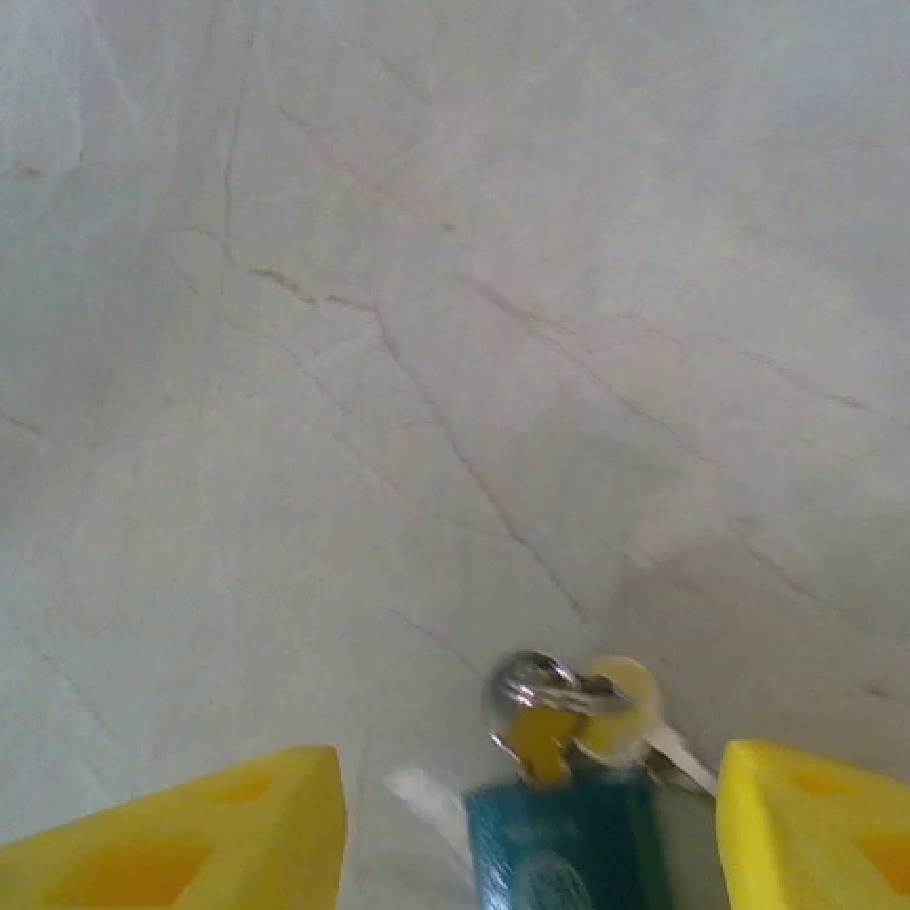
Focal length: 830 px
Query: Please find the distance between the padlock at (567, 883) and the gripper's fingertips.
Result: ~0.016 meters
